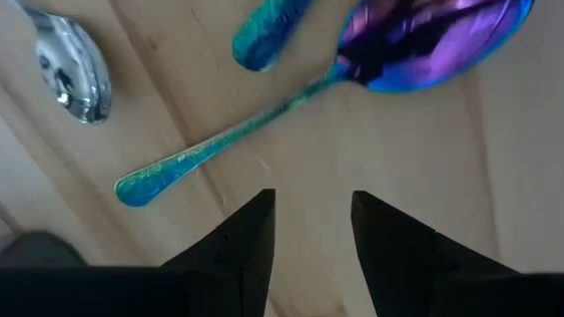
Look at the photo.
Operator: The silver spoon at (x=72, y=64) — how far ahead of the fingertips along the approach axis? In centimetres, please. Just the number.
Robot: 4.6
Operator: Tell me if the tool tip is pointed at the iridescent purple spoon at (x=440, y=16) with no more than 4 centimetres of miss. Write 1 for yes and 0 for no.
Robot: 0
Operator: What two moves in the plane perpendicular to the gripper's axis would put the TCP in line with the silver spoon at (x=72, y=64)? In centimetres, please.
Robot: 10.4 to the left; 4.3 up
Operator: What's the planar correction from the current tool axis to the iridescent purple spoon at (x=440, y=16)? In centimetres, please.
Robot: 4.1 to the right; 6.1 up
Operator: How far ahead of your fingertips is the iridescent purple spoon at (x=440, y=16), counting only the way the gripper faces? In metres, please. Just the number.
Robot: 0.022
